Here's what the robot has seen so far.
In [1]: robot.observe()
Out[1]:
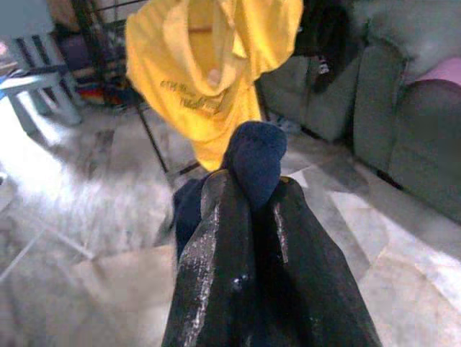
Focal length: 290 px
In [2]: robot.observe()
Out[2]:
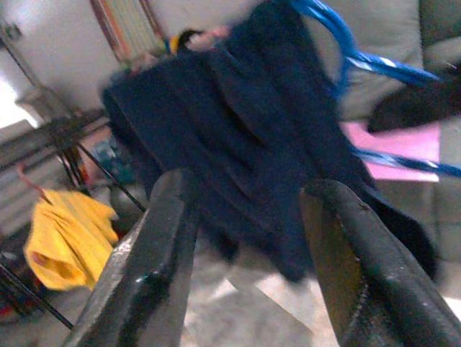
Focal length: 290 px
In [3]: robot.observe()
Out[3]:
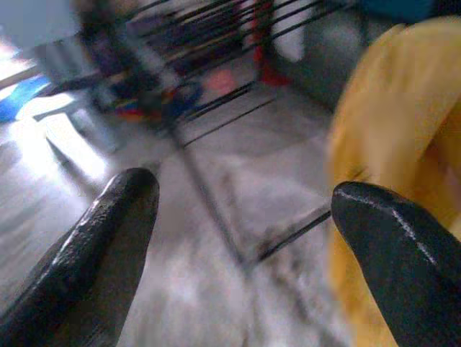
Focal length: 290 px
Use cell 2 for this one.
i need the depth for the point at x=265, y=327 Around 96.3 centimetres.
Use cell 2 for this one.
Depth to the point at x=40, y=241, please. Approximately 61.5 centimetres.
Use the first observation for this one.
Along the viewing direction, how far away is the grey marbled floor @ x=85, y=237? Around 100.9 centimetres.
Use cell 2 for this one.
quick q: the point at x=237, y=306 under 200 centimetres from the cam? Yes.
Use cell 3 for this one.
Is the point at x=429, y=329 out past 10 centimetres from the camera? No.
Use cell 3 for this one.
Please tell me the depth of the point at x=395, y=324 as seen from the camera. I'd estimate 7.2 centimetres.
